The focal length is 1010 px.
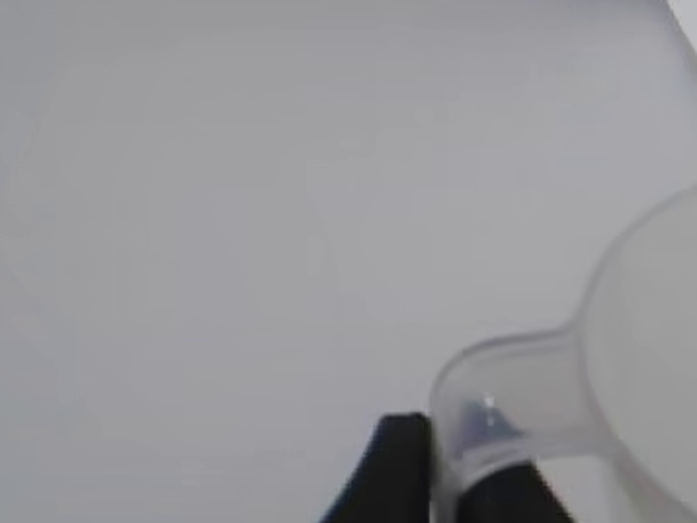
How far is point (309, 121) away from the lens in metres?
0.88

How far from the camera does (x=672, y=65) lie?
0.82 meters

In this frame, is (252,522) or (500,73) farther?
(500,73)

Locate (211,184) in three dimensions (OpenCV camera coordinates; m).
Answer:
(-0.111, -0.063, 0.842)

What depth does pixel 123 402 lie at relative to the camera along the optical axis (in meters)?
0.68

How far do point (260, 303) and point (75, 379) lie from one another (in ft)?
0.43

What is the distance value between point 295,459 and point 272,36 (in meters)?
0.53

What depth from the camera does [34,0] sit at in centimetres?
117.8

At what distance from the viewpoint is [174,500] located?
607 mm

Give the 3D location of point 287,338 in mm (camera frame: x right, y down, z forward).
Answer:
(-40, 52, 685)

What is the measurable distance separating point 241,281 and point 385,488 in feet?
2.12

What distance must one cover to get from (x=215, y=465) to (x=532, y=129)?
1.208 feet

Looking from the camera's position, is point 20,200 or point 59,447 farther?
point 20,200

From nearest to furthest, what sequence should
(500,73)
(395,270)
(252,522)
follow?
(252,522) < (395,270) < (500,73)

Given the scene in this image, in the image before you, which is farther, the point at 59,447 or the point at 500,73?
the point at 500,73

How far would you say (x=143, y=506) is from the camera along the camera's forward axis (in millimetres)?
609

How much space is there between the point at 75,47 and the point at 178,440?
0.57m

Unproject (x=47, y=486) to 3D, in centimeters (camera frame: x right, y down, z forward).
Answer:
(-18.0, 13.6, 63.6)

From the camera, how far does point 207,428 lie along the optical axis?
2.111 feet

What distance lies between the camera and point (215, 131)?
0.90m

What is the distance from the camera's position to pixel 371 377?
25.25 inches

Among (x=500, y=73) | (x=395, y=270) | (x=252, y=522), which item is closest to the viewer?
(x=252, y=522)

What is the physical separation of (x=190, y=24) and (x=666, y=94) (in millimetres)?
513
